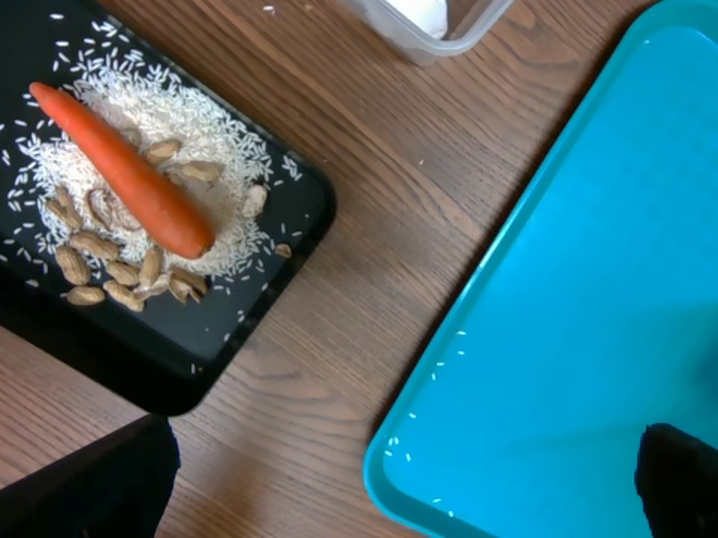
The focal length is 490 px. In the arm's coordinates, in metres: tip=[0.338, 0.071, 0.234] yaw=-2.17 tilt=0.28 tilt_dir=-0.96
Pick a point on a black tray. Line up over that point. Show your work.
Black tray: pixel (54, 331)
Going straight down, the gripper lands at: (372, 250)
Offset right in the image ~ -0.201 m
Offset up in the image ~ -0.049 m
Image right, in the arm's axes = (cos(yaw), sin(yaw)) = (cos(-2.17), sin(-2.17)) = (-0.564, -0.826)
Image up, in the arm's axes = (-sin(yaw), cos(yaw)) = (0.826, -0.564)
Move = offset right * image right + offset up * image up = -0.201 * (-0.564, -0.826) + (-0.049) * (0.826, -0.564) = (0.073, 0.194) m
Goal = tip + move = (0.338, 0.071) + (0.073, 0.194) = (0.411, 0.265) m
Length of the move = sqrt(0.073**2 + 0.194**2) = 0.207 m
Lined up already (within 0.02 m)? 0.207 >= 0.02, so no
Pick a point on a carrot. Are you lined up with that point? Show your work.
Carrot: pixel (124, 169)
Going straight down, the gripper lands at: (372, 250)
Offset right in the image ~ -0.143 m
Offset up in the image ~ 0.051 m
Image right, in the arm's axes = (cos(yaw), sin(yaw)) = (cos(-2.17), sin(-2.17)) = (-0.564, -0.826)
Image up, in the arm's axes = (-sin(yaw), cos(yaw)) = (0.826, -0.564)
Move = offset right * image right + offset up * image up = -0.143 * (-0.564, -0.826) + 0.051 * (0.826, -0.564) = (0.123, 0.089) m
Goal = tip + move = (0.338, 0.071) + (0.123, 0.089) = (0.461, 0.160) m
Length of the move = sqrt(0.123**2 + 0.089**2) = 0.152 m
Lined up (within 0.02 m)? 0.152 >= 0.02, so no
